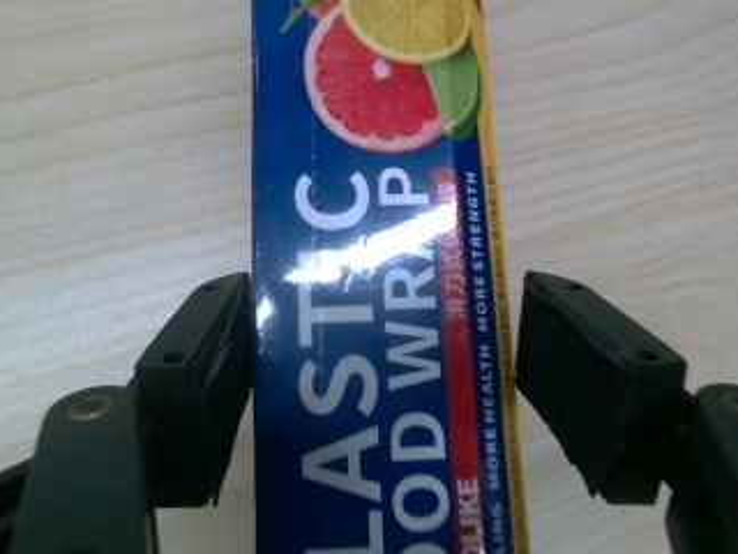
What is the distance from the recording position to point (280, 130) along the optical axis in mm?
95

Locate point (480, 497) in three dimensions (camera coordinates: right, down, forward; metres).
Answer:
(0.019, 0.037, 0.085)

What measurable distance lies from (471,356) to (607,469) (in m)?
0.03

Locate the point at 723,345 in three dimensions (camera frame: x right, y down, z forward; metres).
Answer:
(0.117, 0.023, 0.171)

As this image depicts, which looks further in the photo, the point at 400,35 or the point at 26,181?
the point at 26,181

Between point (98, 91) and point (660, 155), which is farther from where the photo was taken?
point (660, 155)

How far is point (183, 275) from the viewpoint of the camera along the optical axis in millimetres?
138

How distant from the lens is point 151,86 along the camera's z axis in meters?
0.14

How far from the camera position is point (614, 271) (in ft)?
0.55

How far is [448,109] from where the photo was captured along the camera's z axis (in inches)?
3.90

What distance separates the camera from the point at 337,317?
8.9 cm

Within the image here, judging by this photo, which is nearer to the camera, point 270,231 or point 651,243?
point 270,231

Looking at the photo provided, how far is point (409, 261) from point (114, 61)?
4.50 inches

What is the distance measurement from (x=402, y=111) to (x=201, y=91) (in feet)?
0.26

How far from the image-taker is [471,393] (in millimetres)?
89

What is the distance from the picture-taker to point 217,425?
0.08 meters

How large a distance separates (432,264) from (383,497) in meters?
0.04

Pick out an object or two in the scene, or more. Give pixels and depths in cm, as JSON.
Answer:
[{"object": "box", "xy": [370, 231], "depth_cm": 9.3}]
